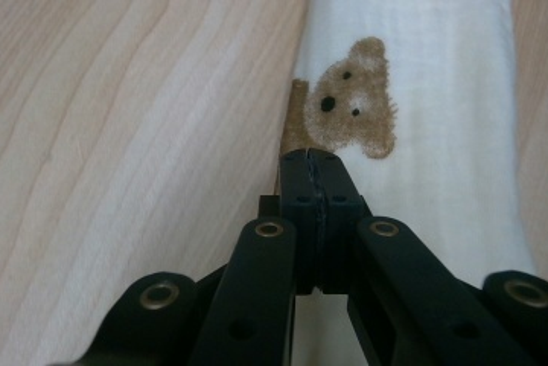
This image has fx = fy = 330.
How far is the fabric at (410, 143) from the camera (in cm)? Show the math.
Physical span: about 8.4 cm
Edge pixels: (282, 143), (513, 143)
Span in pixels = 513 - 282 = 231 px
Depth = focal length * physical span / span in pixels = 330 * 8.4 / 231 = 12.0 cm
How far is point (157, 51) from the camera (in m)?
0.126
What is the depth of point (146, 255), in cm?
10.9
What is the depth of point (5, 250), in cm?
10.9
